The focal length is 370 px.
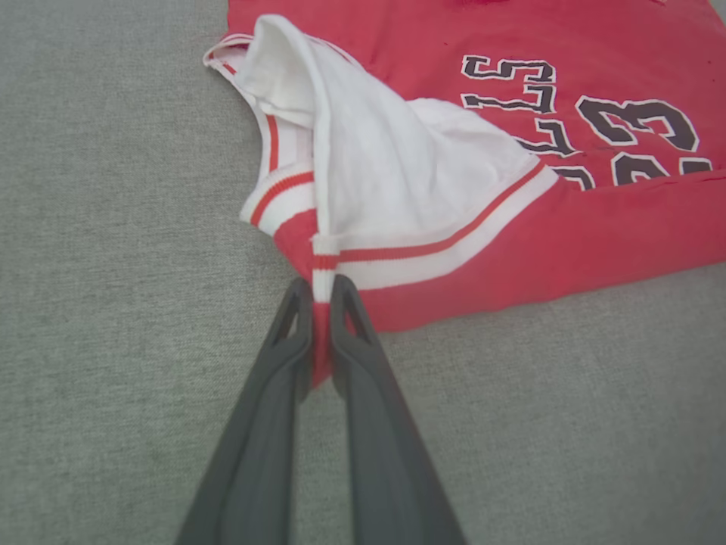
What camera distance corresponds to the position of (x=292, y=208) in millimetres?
117

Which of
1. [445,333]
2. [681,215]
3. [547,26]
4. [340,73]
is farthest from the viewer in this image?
[547,26]

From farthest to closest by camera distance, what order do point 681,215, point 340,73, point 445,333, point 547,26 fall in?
point 547,26 → point 681,215 → point 445,333 → point 340,73

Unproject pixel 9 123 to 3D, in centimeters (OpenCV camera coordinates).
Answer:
(-18.1, -7.6, 16.9)

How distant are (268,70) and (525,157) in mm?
127

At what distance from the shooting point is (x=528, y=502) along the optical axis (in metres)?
0.154

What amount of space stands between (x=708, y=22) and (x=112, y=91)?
1.542 ft

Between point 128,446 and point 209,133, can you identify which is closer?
point 128,446

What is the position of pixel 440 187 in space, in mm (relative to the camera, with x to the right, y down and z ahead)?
(33, -37, 161)

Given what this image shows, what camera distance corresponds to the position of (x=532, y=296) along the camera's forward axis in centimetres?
18.0

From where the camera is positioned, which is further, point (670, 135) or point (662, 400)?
point (670, 135)

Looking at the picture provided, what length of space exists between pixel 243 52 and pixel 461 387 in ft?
0.683

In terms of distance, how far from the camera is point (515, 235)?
0.576 ft

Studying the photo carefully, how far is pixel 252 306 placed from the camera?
0.156 m

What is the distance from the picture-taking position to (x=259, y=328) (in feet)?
0.502

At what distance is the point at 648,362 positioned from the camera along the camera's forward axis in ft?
0.603

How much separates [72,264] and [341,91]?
132mm

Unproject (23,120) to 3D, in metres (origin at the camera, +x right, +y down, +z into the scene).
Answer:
(-0.175, -0.078, 0.171)

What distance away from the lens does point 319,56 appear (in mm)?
126

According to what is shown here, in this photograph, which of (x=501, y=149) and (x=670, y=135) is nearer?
(x=501, y=149)

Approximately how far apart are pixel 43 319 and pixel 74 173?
0.072 metres

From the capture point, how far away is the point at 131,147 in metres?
0.174

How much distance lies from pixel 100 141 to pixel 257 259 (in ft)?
0.340
